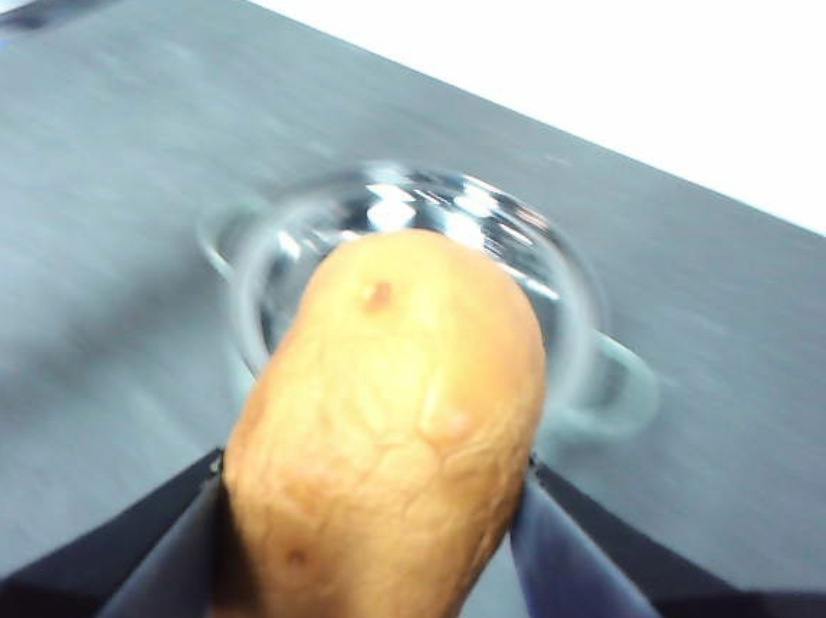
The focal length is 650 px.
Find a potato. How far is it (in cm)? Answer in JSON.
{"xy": [376, 454], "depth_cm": 9.2}
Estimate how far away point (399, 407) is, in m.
0.09
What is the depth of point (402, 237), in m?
0.11
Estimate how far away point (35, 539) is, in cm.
44.1
